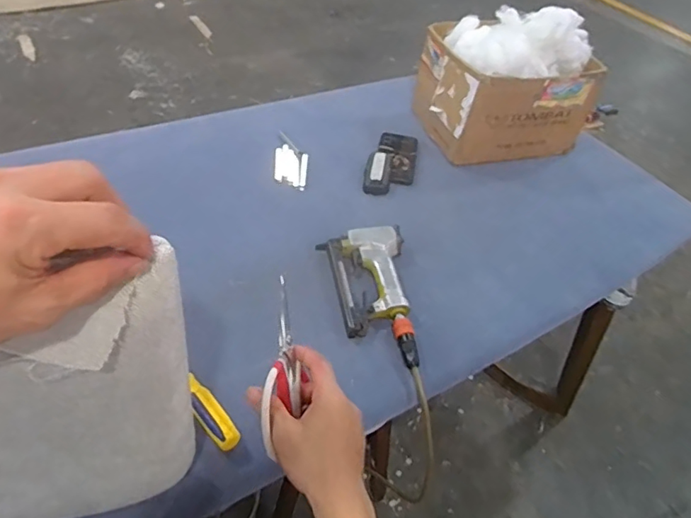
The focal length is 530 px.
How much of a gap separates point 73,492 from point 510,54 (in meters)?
0.932

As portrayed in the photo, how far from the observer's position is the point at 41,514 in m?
0.500

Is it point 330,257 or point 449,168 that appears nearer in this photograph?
point 330,257

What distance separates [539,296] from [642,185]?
52.6 cm

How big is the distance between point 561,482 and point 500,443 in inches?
8.28

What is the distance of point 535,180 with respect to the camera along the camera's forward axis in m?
1.110

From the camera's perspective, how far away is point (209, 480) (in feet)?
1.983

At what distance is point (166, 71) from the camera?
8.725 feet

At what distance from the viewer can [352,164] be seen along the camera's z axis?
1.055 m

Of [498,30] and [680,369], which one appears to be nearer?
[498,30]

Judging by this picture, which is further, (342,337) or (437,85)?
(437,85)

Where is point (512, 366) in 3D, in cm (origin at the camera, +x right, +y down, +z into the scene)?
(53.3, 34.4, 169.9)

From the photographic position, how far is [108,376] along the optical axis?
0.364 metres

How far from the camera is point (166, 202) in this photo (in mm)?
899

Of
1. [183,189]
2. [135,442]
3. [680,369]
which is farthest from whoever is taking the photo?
[680,369]

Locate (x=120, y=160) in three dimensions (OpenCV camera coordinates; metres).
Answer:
(-0.407, -0.179, 0.943)

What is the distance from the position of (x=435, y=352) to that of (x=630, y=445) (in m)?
1.062

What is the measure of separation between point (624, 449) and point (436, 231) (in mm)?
1015

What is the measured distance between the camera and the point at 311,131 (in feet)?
3.673

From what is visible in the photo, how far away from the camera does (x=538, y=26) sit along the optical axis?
3.278 ft

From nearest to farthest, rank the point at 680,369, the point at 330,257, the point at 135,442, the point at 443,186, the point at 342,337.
the point at 135,442
the point at 342,337
the point at 330,257
the point at 443,186
the point at 680,369

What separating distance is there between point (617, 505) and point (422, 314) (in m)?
0.985

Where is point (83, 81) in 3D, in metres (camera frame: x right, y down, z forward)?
(-1.259, -0.850, 2.495)
